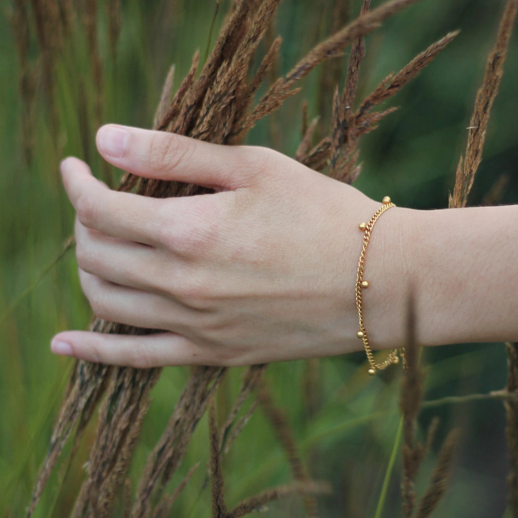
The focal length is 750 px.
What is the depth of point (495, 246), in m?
0.272
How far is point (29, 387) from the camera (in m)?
0.369
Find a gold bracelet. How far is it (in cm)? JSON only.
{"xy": [365, 286], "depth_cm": 28.0}
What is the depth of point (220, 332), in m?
0.296
